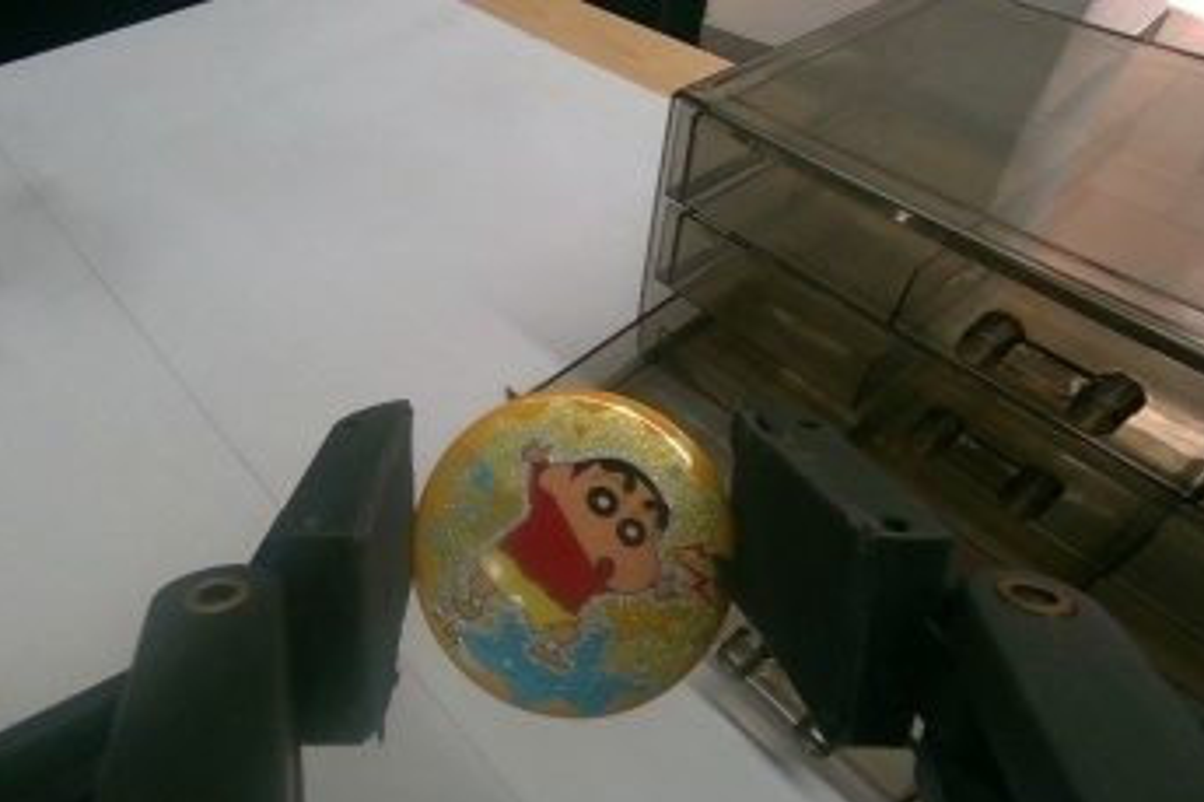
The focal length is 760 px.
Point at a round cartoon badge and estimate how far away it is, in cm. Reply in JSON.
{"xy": [572, 520], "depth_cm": 8.4}
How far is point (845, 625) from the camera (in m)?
0.070
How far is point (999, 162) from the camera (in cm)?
18.8
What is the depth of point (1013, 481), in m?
0.184
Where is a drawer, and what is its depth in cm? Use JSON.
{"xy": [1118, 393], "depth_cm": 15.3}
